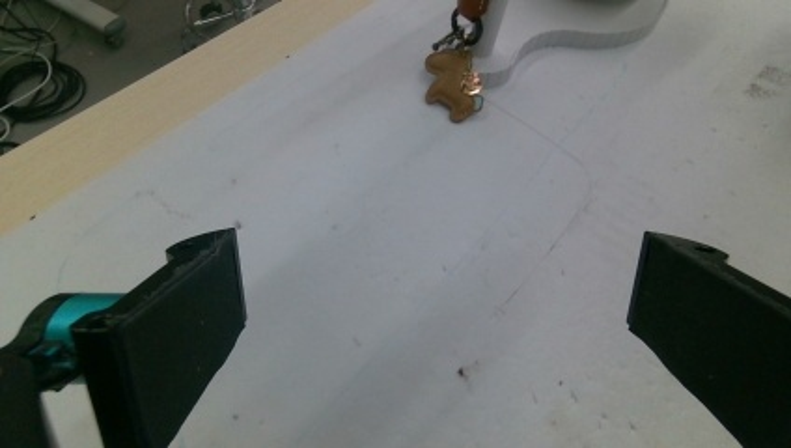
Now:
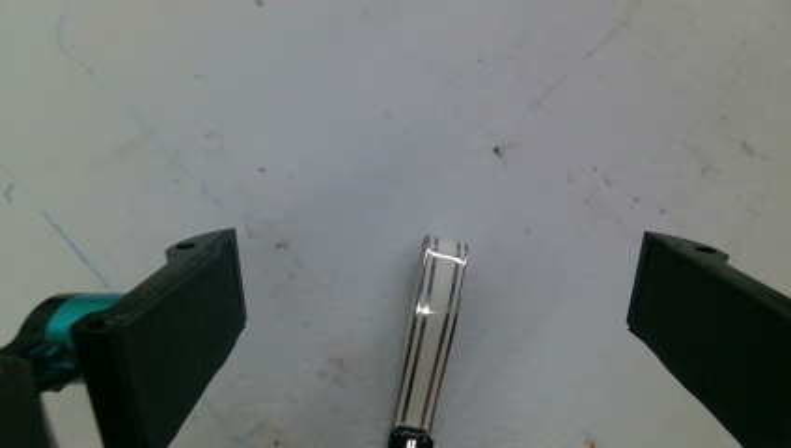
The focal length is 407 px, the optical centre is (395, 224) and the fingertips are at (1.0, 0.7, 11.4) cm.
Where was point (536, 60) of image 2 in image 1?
[499, 261]
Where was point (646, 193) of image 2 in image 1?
[614, 407]
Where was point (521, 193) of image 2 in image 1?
[486, 421]
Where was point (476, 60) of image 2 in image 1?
[441, 268]
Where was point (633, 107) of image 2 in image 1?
[597, 304]
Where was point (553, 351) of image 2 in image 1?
out of view
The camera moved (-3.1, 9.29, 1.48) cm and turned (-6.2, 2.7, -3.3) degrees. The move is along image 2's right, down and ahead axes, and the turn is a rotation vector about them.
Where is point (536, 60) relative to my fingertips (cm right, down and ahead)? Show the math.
In image 1: (499, 261)
Lens distortion: small
With the camera's turn undone = (499, 261) rotated by (6.2, -2.7, 3.3) degrees = (477, 222)
Disparity in y = 222 − 60 = 162 px
Pixels from centre = 222 − 224 = -2 px
Depth = (focal length × move down − pixels from centre × move ahead) / disparity = (407 × 9.29 − (-2) × 1.48) / 162 = (3781.03 − (-2.96)) / 162 = 3783.99 / 162 = 23.4 cm
Right of the camera = (x − centre x) × depth / focal length = (536 − 395) × 23.4 / 407 = 8.1 cm
Down from the camera = (y − centre y) × depth / focal length = (60 − 224) × 23.4 / 407 = -9.4 cm
From the fingertips = (right, down, depth) − fingertips = (8.1, -9.4, 23.4) − (1.0, 0.7, 11.4) = (7.1, -10.1, 12.0) cm
Between the fingers? no
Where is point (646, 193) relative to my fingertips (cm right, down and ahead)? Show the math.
In image 1: (614, 407)
Lens distortion: small
With the camera's turn undone = (614, 407) rotated by (6.2, -2.7, 3.3) degrees = (573, 364)
Disparity in y = 364 − 193 = 171 px
Pixels from centre = 364 − 224 = 140 px
Depth = (focal length × move down − pixels from centre × move ahead) / disparity = (407 × 9.29 − 140 × 1.48) / 171 = (3781.03 − 207.2) / 171 = 3573.83 / 171 = 20.9 cm
Right of the camera = (x − centre x) × depth / focal length = (646 − 395) × 20.9 / 407 = 12.9 cm
Down from the camera = (y − centre y) × depth / focal length = (193 − 224) × 20.9 / 407 = -1.6 cm
From the fingertips = (right, down, depth) − fingertips = (12.9, -1.6, 20.9) − (1.0, 0.7, 11.4) = (11.9, -2.3, 9.5) cm
Between the fingers? no
